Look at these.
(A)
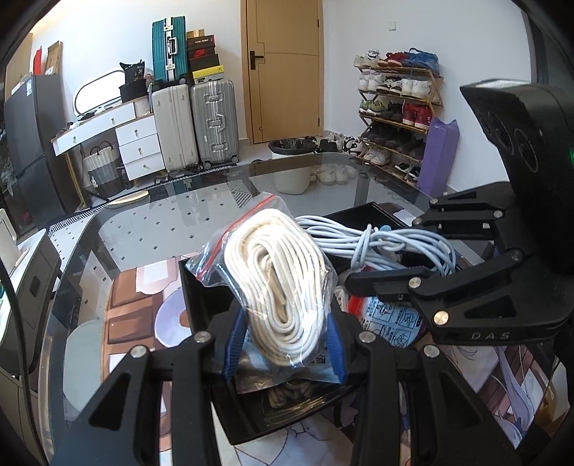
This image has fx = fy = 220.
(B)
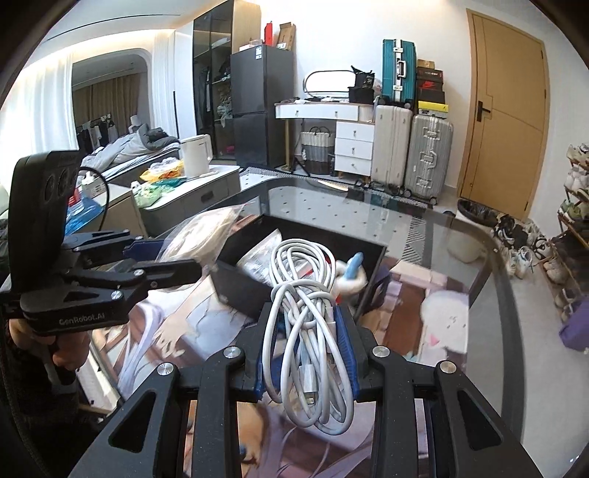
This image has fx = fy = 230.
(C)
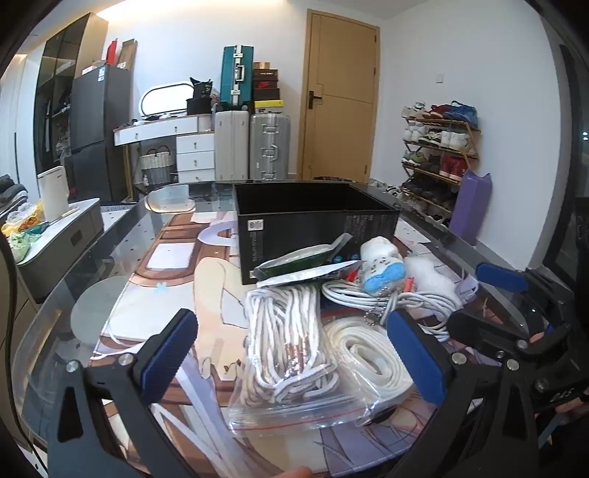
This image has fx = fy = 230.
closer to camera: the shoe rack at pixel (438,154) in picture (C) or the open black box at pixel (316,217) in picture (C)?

the open black box

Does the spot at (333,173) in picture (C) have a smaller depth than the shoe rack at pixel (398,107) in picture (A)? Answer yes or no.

no

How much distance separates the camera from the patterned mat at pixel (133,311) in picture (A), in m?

0.182 meters

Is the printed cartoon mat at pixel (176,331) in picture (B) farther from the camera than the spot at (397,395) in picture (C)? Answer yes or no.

yes

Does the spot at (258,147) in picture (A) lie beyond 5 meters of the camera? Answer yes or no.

no

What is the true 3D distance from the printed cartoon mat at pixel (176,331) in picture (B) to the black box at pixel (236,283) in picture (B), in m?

0.105 meters

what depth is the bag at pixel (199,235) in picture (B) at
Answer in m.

0.160 meters

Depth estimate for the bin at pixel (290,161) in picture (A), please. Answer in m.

0.527 meters

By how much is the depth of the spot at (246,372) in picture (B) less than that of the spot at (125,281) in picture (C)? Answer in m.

0.127 meters

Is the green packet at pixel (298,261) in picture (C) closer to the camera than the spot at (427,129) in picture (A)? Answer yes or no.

yes

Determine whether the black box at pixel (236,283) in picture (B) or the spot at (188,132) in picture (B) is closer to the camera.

the black box at pixel (236,283) in picture (B)

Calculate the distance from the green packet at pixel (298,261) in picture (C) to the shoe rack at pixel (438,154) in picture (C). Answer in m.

1.822 meters

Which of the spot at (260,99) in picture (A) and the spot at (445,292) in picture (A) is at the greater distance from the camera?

the spot at (260,99) in picture (A)

